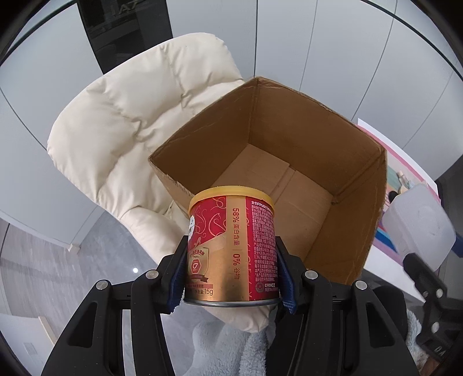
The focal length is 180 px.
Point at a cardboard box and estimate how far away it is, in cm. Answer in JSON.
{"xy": [266, 137], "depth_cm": 43.4}
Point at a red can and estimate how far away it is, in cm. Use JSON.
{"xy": [232, 252], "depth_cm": 7.9}
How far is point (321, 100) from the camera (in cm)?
110.2
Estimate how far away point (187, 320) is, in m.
0.65
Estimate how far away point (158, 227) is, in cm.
30.1
